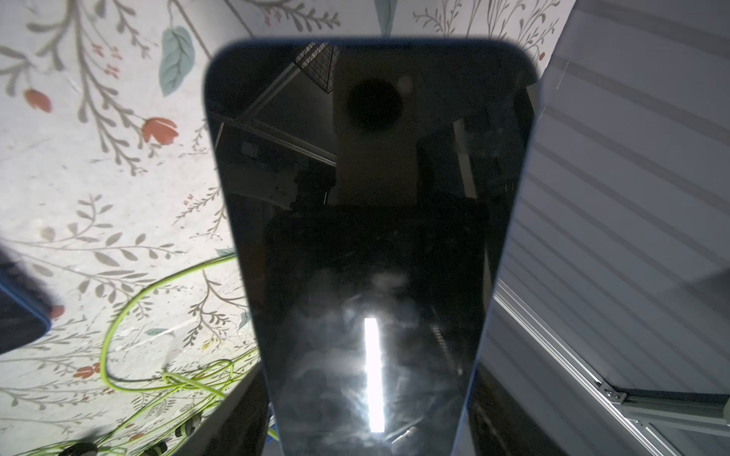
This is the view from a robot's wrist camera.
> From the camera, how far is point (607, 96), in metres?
0.294 metres.
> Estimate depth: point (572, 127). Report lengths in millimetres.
343 millimetres.
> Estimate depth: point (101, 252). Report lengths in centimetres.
11.9 centimetres.
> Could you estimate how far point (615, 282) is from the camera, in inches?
16.6 inches.
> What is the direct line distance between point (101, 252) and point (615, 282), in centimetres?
62.1 centimetres.
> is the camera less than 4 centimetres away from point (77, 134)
No.
